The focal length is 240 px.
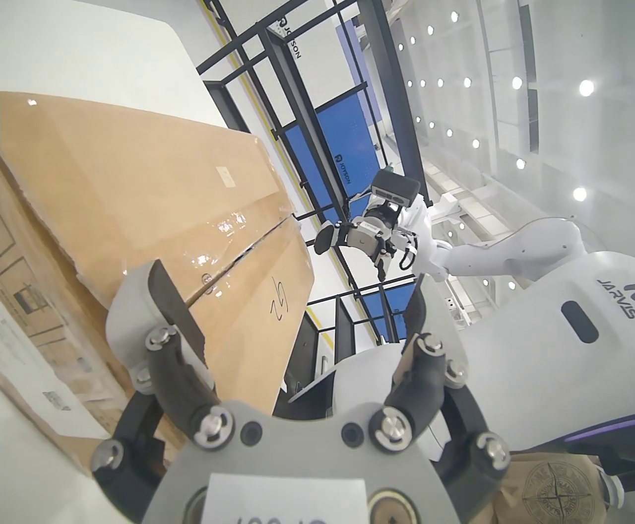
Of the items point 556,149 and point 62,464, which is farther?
point 556,149

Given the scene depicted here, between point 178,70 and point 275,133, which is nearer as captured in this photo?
point 178,70

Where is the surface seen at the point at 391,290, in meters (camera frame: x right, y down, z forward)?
(1.379, 0.380, 3.715)

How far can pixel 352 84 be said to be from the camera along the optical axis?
95.91 inches

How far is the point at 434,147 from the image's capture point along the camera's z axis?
5.392 m

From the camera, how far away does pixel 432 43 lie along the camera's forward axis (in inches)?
168.82

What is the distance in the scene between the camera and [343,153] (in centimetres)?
283.6

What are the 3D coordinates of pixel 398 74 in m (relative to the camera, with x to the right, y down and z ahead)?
(0.307, -0.620, 0.736)

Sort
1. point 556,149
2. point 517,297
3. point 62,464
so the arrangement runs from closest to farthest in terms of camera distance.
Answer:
point 62,464, point 517,297, point 556,149

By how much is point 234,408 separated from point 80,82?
42.9cm

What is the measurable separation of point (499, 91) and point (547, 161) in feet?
4.845

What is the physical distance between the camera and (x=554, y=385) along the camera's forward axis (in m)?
0.290

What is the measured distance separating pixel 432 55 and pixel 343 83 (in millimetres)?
3709

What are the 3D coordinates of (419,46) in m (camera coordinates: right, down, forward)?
(2.333, -4.400, 4.466)

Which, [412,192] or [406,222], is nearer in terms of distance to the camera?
[412,192]

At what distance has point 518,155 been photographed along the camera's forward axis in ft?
13.687

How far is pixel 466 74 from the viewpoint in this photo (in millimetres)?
4087

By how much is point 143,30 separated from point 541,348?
851 mm

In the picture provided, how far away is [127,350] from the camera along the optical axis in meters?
0.076

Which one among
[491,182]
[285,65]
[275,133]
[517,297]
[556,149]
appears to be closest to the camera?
[517,297]

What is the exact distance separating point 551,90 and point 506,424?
5221 mm

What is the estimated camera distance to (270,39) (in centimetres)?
72.5

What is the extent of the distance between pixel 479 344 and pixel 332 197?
2.641 ft
